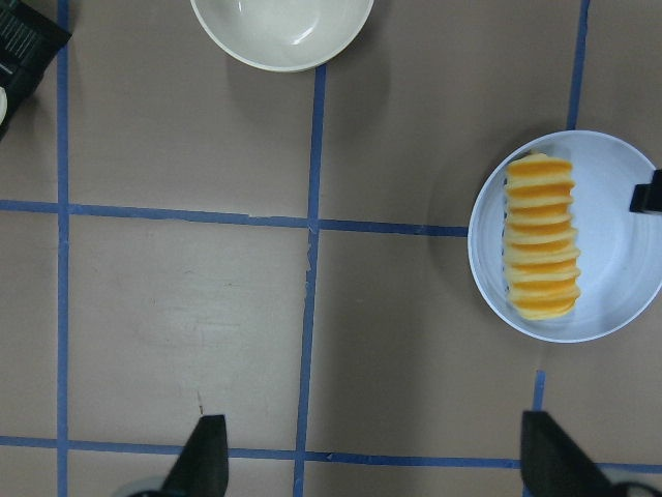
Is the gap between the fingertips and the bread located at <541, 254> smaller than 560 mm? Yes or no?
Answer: Yes.
